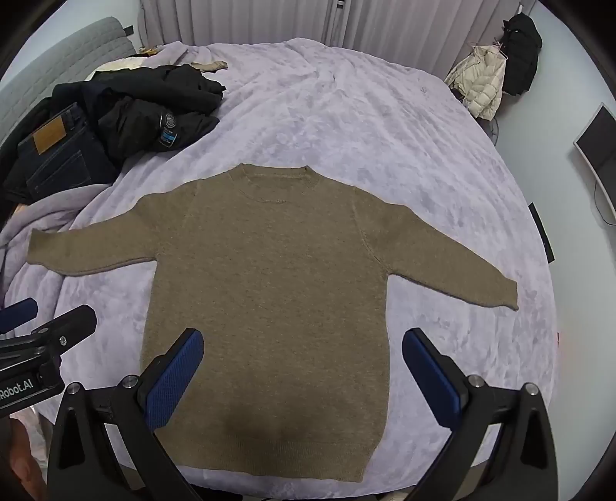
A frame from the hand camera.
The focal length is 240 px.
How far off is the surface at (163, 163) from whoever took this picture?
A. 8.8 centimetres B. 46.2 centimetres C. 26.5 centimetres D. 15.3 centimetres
B. 46.2 centimetres
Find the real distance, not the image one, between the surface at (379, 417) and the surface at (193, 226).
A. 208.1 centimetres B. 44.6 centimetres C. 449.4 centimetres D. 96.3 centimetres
B. 44.6 centimetres
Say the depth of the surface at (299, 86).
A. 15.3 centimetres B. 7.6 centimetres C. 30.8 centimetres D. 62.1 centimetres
D. 62.1 centimetres
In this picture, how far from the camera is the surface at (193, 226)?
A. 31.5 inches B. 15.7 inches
B. 15.7 inches
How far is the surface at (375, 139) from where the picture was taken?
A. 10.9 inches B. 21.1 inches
B. 21.1 inches
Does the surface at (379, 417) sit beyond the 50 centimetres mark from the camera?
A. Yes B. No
B. No
